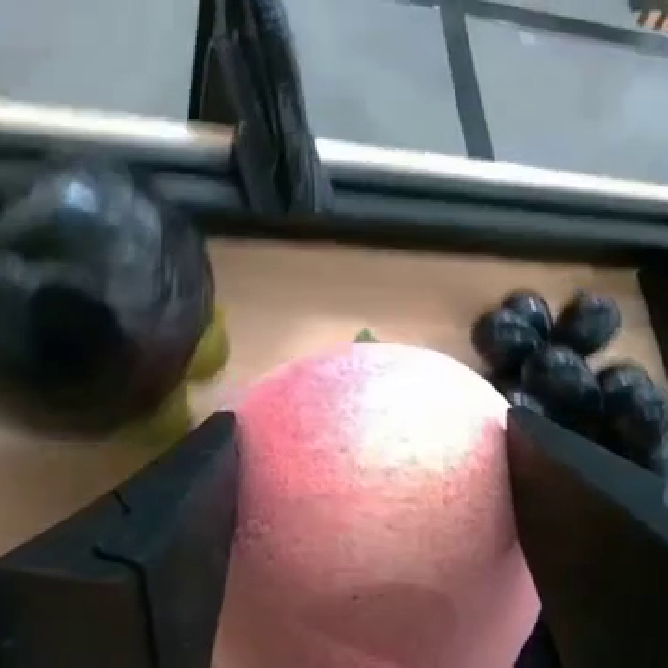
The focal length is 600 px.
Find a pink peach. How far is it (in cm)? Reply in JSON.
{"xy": [379, 487], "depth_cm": 9.1}
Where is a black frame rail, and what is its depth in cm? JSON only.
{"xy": [492, 193], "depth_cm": 20.1}
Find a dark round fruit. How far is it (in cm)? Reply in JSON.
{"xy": [67, 307], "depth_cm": 11.3}
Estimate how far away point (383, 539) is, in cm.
8.9
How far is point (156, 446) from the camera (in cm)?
16.0
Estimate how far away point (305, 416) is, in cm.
9.9
